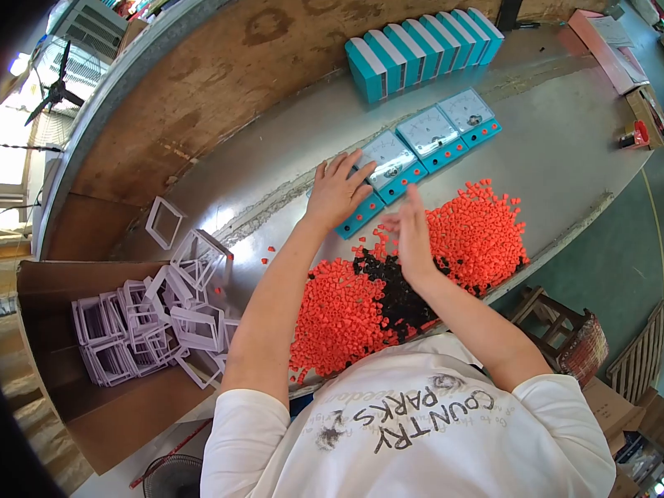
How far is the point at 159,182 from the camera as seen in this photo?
0.53 metres

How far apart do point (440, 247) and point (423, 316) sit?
0.14 m

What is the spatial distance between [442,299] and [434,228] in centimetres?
16.6

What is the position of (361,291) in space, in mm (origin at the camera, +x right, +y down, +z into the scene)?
(56, 81, 485)

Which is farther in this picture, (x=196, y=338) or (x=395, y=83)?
(x=196, y=338)

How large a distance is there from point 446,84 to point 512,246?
1.284 ft

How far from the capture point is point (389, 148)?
1.435 feet

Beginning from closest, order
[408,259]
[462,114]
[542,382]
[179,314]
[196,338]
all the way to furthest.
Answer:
[542,382]
[408,259]
[462,114]
[179,314]
[196,338]

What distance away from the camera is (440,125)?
41.6 cm

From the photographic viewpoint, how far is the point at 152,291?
48.7 cm

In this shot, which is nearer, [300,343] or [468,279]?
[468,279]

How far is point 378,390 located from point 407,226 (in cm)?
22.3

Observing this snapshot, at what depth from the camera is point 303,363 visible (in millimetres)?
521

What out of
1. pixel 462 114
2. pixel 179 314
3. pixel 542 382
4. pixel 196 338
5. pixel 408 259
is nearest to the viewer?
pixel 542 382

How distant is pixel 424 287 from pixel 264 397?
0.27 metres

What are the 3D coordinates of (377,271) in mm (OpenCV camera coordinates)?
(86, 43, 478)

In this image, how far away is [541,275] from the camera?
1061 millimetres

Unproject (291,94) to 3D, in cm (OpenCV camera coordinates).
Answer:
(-10.2, -34.7, 49.8)

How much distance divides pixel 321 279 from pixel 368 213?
6.22 inches

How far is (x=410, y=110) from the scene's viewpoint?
1.534 ft

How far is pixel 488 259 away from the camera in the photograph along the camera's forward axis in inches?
16.82

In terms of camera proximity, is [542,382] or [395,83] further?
[395,83]

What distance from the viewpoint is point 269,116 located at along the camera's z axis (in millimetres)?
523
